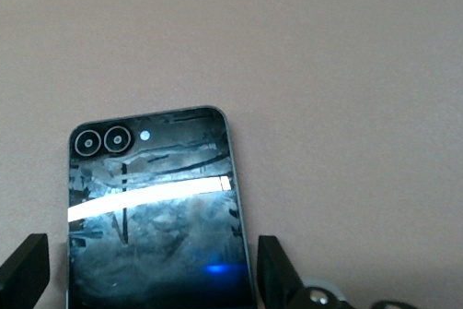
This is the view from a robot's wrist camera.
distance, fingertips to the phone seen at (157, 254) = 0.025 meters
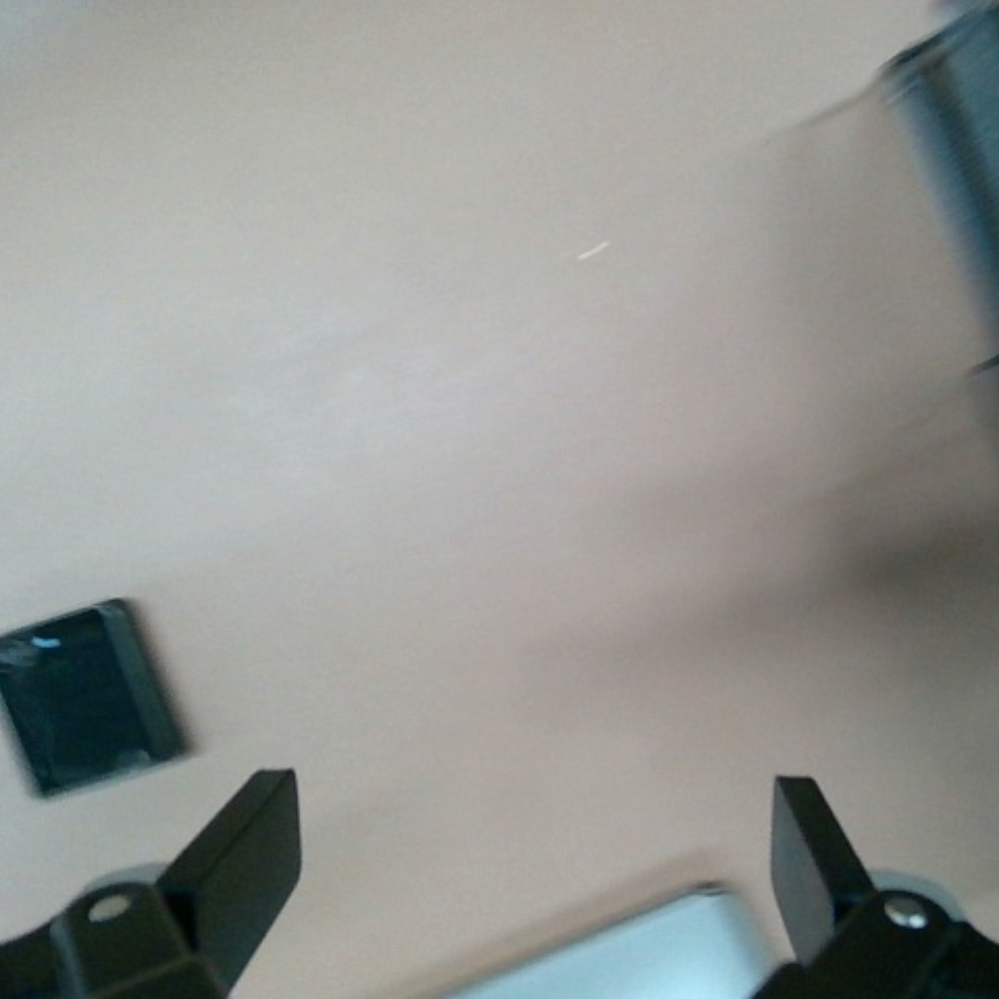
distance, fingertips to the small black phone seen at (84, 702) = 0.324 meters
